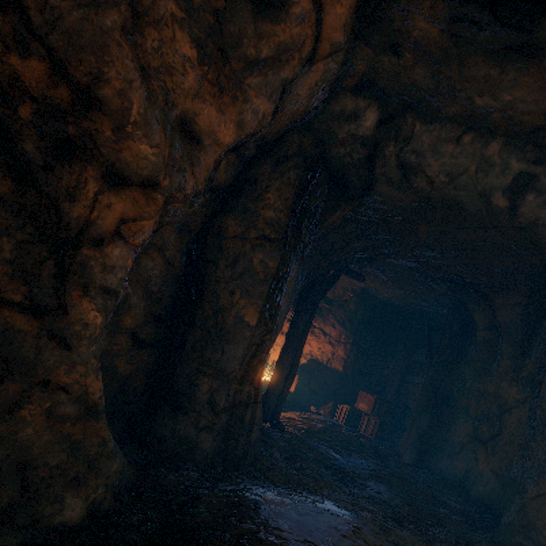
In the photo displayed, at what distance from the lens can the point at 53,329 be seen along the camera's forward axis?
346 cm

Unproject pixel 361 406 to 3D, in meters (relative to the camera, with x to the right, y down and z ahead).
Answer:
(2.93, 4.43, 13.63)

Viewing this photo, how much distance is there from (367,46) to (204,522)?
16.8ft

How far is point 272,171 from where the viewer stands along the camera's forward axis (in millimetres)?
5924

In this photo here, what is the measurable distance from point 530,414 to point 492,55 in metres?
6.42

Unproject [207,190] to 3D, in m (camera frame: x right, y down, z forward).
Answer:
(-0.79, -0.96, 5.55)

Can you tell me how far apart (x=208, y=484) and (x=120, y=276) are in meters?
2.53

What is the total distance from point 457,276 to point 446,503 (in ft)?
15.0

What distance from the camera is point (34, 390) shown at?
316cm

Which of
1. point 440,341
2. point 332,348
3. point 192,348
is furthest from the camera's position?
point 332,348

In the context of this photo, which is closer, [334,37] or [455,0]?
[455,0]

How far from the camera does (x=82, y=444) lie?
3306 mm

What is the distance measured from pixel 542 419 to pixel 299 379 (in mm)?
8520

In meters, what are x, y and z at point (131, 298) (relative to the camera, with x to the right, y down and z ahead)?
(-1.64, 0.33, 5.17)

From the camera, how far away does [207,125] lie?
4.69m

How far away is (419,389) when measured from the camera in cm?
1265

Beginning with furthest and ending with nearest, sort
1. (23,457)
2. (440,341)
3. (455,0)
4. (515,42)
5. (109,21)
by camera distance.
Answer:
(440,341)
(515,42)
(455,0)
(109,21)
(23,457)

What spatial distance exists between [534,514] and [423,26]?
257 inches

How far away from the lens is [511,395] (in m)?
8.45

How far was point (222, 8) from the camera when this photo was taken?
4.04 meters

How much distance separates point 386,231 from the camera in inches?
330

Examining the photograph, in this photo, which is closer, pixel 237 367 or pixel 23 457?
pixel 23 457
